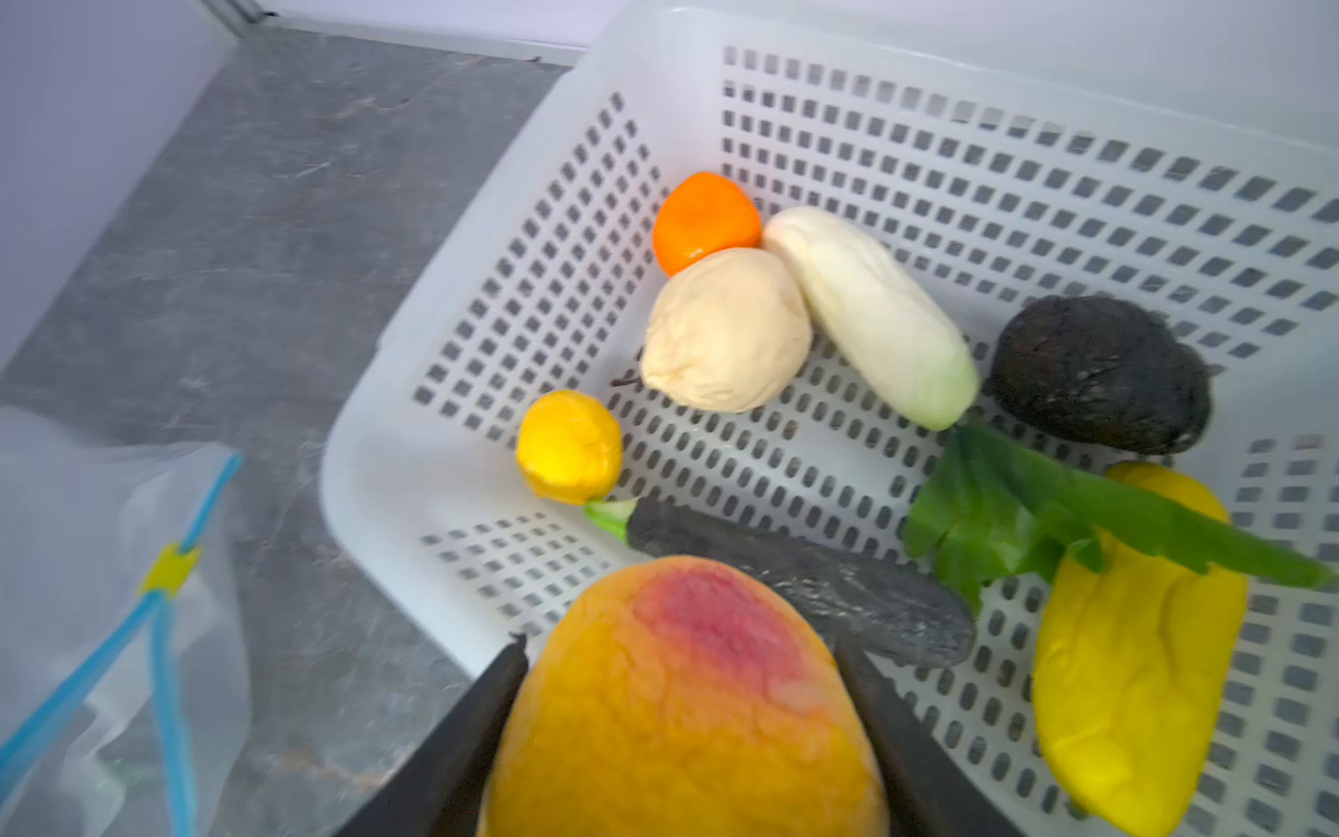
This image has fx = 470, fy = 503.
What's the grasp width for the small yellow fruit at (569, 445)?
I'd put it at 4.9 cm.
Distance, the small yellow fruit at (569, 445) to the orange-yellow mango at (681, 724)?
The distance is about 16.5 cm.
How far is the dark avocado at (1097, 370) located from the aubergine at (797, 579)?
Just about 13.5 cm.
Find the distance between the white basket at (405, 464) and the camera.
It's roughly 19.3 cm from the lens.
